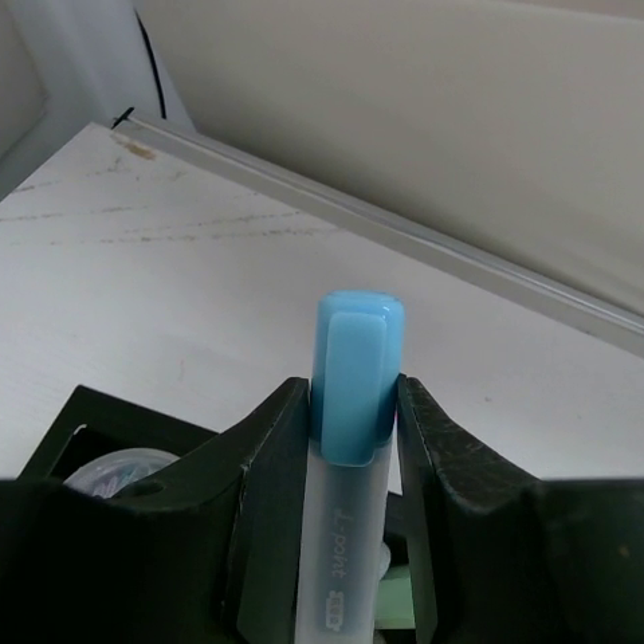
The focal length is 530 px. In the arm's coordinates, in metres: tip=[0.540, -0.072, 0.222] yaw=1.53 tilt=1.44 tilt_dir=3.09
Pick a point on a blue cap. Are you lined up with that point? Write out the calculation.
Blue cap: at (357, 362)
Going straight down, the gripper lands at: (352, 386)
Offset right in the image ≈ 0.000 m
Offset up in the image ≈ -0.001 m
Image right, in the arm's axes = (cos(yaw), sin(yaw)) = (cos(1.53), sin(1.53)) = (0.041, 0.999)
Image up, in the arm's axes = (-sin(yaw), cos(yaw)) = (-0.999, 0.041)
Move = offset right × image right + offset up × image up = 0.000 × (0.041, 0.999) + (-0.001) × (-0.999, 0.041) = (0.001, 0.000) m
Goal = tip + move = (0.540, -0.072) + (0.001, 0.000) = (0.541, -0.072) m
Length of the move = √(0.001² + 0.000²) = 0.001 m
Lined up (within 0.02 m)? 0.001 < 0.02, so yes
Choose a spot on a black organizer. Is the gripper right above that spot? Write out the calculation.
Black organizer: at (71, 427)
Going straight down, the gripper lands at: (352, 386)
Offset right in the image ≈ -0.103 m
Offset up in the image ≈ 0.010 m, ignoring height (the point only appears below the landing spot because of the viewpoint)
Image right, in the arm's axes = (cos(yaw), sin(yaw)) = (cos(1.53), sin(1.53)) = (0.041, 0.999)
Image up, in the arm's axes = (-sin(yaw), cos(yaw)) = (-0.999, 0.041)
Move = offset right × image right + offset up × image up = -0.103 × (0.041, 0.999) + 0.010 × (-0.999, 0.041) = (-0.014, -0.102) m
Goal = tip + move = (0.540, -0.072) + (-0.014, -0.102) = (0.526, -0.174) m
Length of the move = √((-0.014)² + (-0.102)²) = 0.103 m
Lined up (within 0.02 m)? 0.103 ≥ 0.02, so no
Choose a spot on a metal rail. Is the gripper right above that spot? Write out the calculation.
Metal rail: at (503, 275)
Going straight down, the gripper lands at: (352, 386)
Offset right in the image ≈ 0.143 m
Offset up in the image ≈ 0.204 m
Image right, in the arm's axes = (cos(yaw), sin(yaw)) = (cos(1.53), sin(1.53)) = (0.041, 0.999)
Image up, in the arm's axes = (-sin(yaw), cos(yaw)) = (-0.999, 0.041)
Move = offset right × image right + offset up × image up = 0.143 × (0.041, 0.999) + 0.204 × (-0.999, 0.041) = (-0.198, 0.151) m
Goal = tip + move = (0.540, -0.072) + (-0.198, 0.151) = (0.342, 0.079) m
Length of the move = √((-0.198)² + 0.151²) = 0.249 m
Lined up (within 0.02 m)? 0.249 ≥ 0.02, so no
